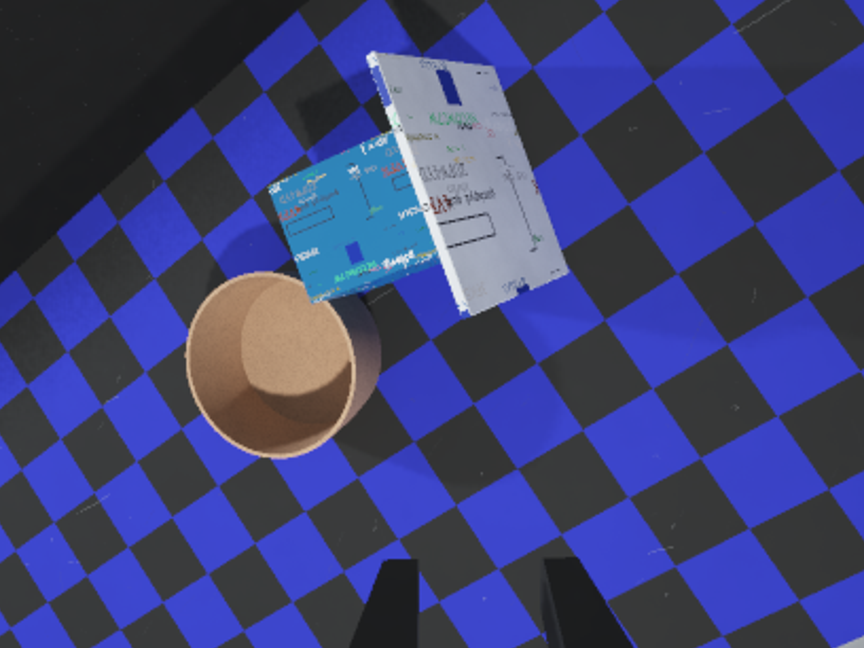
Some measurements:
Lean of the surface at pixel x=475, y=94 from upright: 18 deg
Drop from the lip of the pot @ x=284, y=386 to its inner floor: 62 millimetres
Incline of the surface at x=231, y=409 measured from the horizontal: 86 deg
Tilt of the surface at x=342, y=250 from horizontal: 0 deg
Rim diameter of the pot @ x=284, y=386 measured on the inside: 126 millimetres
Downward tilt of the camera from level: 72 deg
